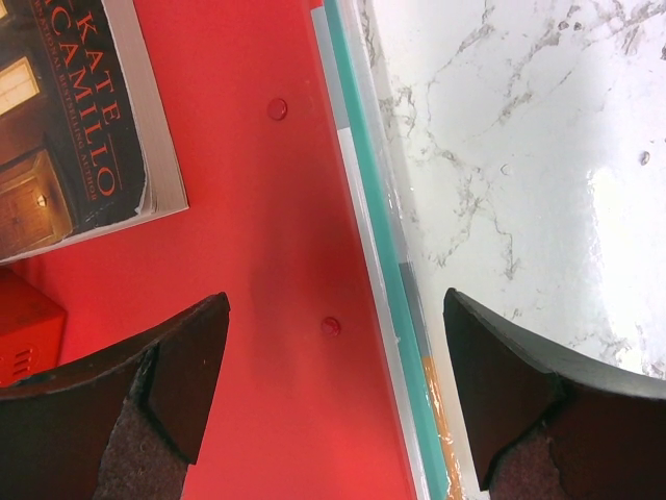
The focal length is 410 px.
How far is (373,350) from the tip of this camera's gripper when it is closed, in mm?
26

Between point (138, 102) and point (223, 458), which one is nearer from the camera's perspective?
point (138, 102)

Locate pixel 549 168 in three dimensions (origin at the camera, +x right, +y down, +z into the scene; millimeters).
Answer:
(92, -36, 177)

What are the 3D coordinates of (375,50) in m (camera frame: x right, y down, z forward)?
(0.017, -0.092, 0.185)

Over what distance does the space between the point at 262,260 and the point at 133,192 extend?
60 millimetres

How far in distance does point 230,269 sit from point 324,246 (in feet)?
0.156

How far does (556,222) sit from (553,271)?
0.022m

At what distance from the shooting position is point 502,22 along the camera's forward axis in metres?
0.171

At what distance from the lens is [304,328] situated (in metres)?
0.169

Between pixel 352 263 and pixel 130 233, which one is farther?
pixel 130 233

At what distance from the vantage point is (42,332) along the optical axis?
0.225m

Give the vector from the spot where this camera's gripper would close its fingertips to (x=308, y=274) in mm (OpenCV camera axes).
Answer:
(-10, -10, 14)

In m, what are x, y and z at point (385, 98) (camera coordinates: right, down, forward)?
(0.021, -0.071, 0.188)

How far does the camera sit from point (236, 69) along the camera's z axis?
158 millimetres

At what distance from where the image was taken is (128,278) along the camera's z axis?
0.207m

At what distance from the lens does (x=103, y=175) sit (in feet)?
0.574

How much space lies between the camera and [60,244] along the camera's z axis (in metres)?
0.198

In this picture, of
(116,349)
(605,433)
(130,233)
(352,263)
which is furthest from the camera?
(130,233)

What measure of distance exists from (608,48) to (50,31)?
233 mm

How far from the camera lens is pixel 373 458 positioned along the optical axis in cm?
16.8

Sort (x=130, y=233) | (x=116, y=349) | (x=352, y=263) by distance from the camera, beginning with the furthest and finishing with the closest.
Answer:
(x=130, y=233) > (x=352, y=263) > (x=116, y=349)

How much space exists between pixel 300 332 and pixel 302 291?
0.060 ft

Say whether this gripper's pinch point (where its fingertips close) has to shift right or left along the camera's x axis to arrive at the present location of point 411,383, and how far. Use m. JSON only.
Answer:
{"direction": "right", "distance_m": 0.030}

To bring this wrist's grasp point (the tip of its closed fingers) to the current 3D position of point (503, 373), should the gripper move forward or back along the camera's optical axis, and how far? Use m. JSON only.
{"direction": "back", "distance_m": 0.053}

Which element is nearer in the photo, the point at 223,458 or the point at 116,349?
the point at 116,349

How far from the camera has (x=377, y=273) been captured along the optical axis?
15.2 centimetres
